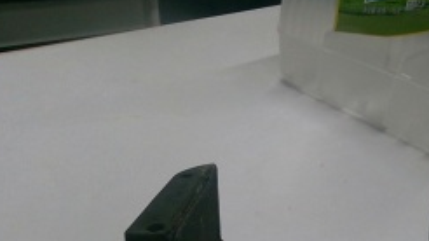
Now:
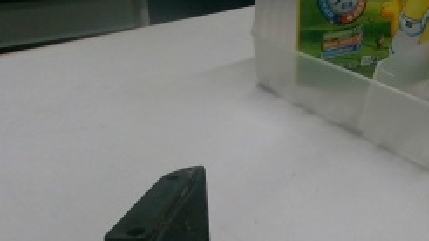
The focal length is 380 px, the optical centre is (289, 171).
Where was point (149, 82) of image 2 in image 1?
[175, 77]
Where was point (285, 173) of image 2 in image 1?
[312, 165]
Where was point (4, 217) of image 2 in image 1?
[47, 199]
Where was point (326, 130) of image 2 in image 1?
[350, 125]
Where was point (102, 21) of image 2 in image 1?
[113, 21]
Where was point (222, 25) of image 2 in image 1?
[241, 24]
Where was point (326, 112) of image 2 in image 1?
[350, 108]
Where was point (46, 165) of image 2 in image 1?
[83, 151]
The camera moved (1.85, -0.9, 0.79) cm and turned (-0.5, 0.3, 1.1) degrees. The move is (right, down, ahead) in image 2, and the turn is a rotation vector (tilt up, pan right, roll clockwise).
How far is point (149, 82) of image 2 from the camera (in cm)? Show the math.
Same point in image 1: (175, 77)
Lens distortion: small
Corrected for the turn = (175, 77) rotated by (0.5, -0.3, -1.1) degrees = (171, 76)
Parallax in x = 171 − 149 = 22 px
Pixels from centre = 171 − 289 = -118 px
Depth = (focal length × move right − pixels from centre × move ahead) ÷ parallax = (380 × 1.85 − (-118) × 0.79) ÷ 22 = (703 − (-93.22)) ÷ 22 = 796.22 ÷ 22 = 36.2 cm
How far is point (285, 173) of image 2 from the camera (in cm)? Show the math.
Same point in image 1: (312, 165)
Lens distortion: small
Corrected for the turn = (312, 165) rotated by (0.5, -0.3, -1.1) degrees = (310, 161)
Parallax in x = 310 − 285 = 25 px
Pixels from centre = 310 − 289 = 21 px
Depth = (focal length × move right − pixels from centre × move ahead) ÷ parallax = (380 × 1.85 − 21 × 0.79) ÷ 25 = (703 − 16.59) ÷ 25 = 686.41 ÷ 25 = 27.5 cm
